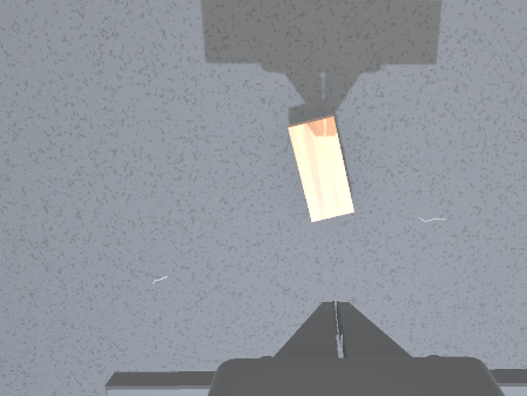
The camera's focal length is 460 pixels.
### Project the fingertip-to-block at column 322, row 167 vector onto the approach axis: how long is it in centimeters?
8.3 cm

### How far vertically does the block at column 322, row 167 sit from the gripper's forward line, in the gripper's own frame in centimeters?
up by 3.3 cm

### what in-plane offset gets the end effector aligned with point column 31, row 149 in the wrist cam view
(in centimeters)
left by 14.5 cm / up by 4.0 cm

